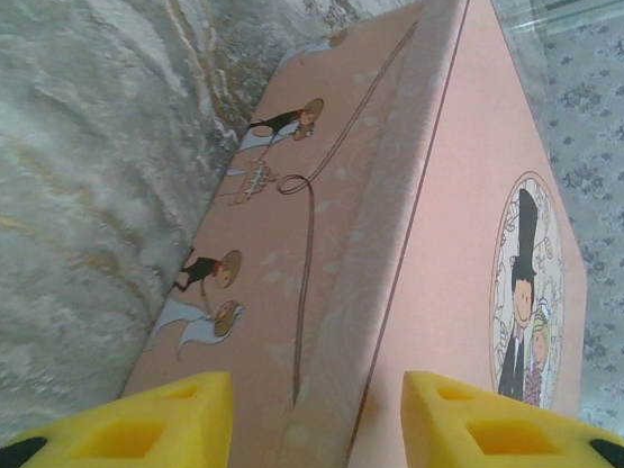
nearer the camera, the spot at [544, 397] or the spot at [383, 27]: spot at [383, 27]
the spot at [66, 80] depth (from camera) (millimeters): 126
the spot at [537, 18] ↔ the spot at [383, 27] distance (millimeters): 523
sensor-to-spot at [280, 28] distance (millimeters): 195
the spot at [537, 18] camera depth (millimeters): 557
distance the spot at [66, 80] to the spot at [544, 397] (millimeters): 229
